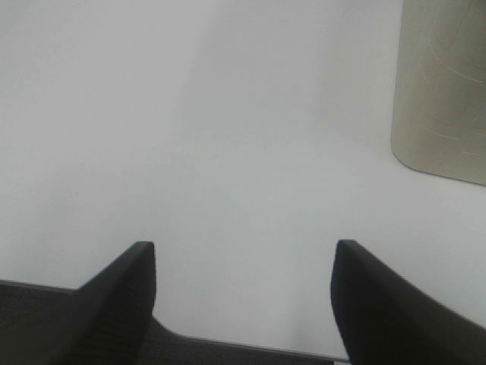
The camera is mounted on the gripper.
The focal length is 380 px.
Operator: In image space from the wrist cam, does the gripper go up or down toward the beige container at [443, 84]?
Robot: up
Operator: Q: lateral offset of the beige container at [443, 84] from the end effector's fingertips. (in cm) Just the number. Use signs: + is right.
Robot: +15.6
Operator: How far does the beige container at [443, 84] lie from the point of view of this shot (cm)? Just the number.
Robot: 29.2
